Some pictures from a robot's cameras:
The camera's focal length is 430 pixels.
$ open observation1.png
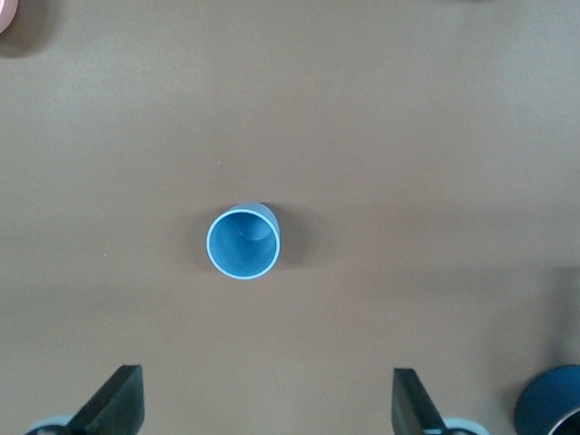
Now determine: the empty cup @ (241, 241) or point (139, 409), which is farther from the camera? empty cup @ (241, 241)
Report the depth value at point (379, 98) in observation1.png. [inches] 20
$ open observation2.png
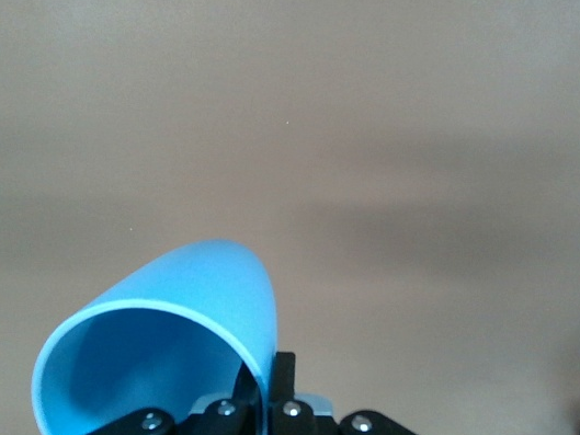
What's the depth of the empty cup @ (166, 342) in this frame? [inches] 8
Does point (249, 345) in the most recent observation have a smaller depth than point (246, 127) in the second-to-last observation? yep
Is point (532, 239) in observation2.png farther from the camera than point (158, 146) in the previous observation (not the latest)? nope
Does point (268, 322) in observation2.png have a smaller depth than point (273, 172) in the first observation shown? yep
